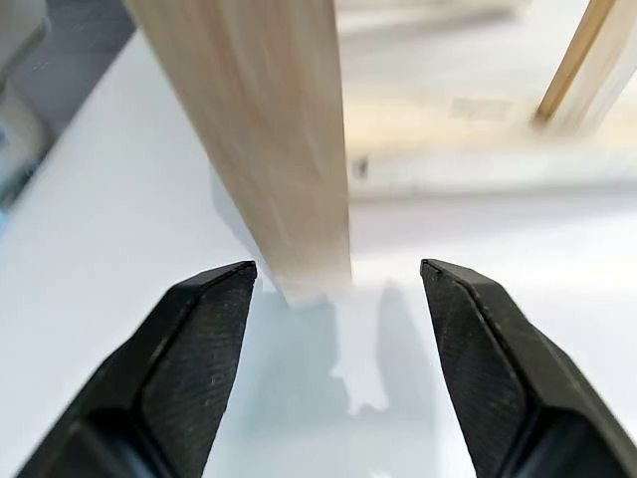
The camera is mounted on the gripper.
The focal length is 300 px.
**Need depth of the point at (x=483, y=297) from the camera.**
6.5 centimeters.

